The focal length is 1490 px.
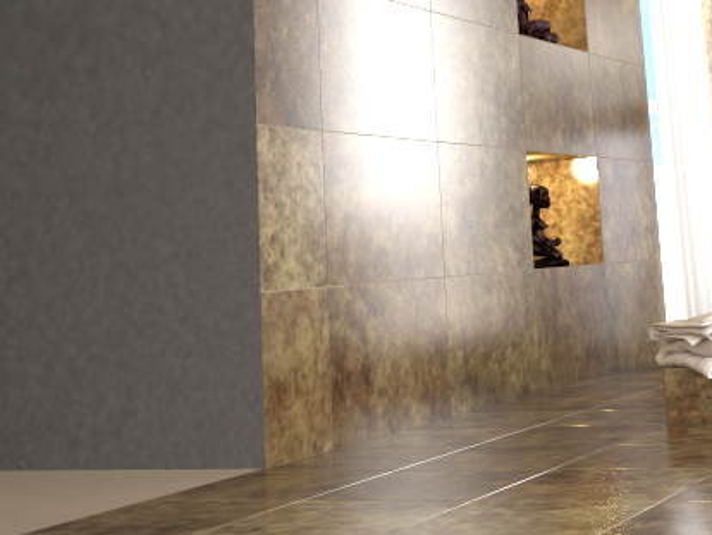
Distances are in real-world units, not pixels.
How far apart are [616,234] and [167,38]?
2.23 metres

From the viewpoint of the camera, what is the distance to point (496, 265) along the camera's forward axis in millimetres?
4318

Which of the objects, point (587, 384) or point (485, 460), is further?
point (587, 384)

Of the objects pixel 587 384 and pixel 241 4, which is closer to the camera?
pixel 241 4

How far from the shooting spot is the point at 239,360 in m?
3.33

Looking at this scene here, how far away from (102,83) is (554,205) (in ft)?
6.78

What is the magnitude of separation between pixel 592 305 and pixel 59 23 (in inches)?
83.6

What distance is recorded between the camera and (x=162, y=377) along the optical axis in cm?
343

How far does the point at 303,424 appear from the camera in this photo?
343 centimetres

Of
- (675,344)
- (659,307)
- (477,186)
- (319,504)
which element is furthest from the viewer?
(659,307)

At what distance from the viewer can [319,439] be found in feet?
11.4

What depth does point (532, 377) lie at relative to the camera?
4490 mm

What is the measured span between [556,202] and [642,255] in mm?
460

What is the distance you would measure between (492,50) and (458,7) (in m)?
0.24

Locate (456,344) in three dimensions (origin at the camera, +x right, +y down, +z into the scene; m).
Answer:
(0.27, 0.20, 4.08)

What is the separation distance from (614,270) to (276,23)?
6.99 ft

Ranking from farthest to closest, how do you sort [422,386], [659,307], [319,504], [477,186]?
[659,307] > [477,186] > [422,386] > [319,504]

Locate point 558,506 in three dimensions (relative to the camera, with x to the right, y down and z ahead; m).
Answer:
(0.33, 0.37, 2.49)

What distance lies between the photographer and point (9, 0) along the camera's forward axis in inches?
144

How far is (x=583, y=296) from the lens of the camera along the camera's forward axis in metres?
4.87

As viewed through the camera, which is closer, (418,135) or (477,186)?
(418,135)

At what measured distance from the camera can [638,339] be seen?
529cm

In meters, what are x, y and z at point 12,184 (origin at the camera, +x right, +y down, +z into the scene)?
(-0.80, -0.20, 3.65)
